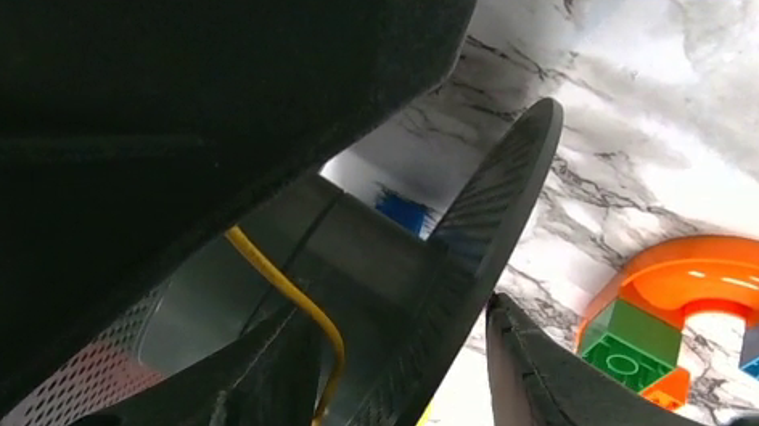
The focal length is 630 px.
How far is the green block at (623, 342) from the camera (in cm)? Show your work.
Actual size ≈ 3.7 cm
Edge pixels: (591, 323), (670, 369)
Apparent size = √((670 - 591)² + (369 - 323)²) = 91 px
Depth = focal length × actual size / apparent size = 630 × 3.7 / 91 = 25.6 cm
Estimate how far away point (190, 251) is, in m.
0.072
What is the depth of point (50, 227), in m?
0.063
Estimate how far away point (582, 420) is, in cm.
7.5
